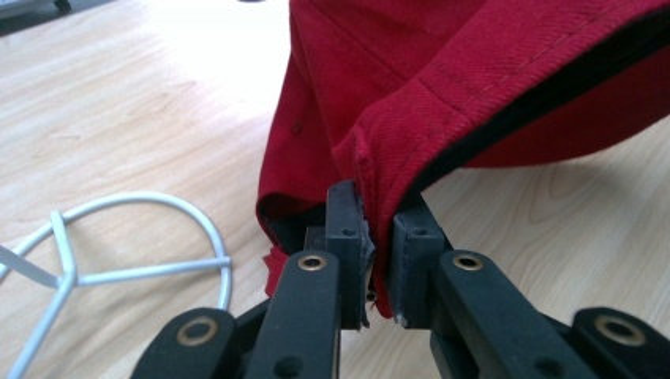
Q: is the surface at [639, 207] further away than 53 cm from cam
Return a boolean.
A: False
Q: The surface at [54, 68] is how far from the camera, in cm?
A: About 31.0 cm.
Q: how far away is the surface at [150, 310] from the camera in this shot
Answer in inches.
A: About 7.4 in.
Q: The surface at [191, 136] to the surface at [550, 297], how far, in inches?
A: About 10.4 in.
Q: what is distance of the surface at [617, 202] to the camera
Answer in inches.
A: About 9.0 in.
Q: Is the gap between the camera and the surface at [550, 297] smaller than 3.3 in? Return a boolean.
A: False
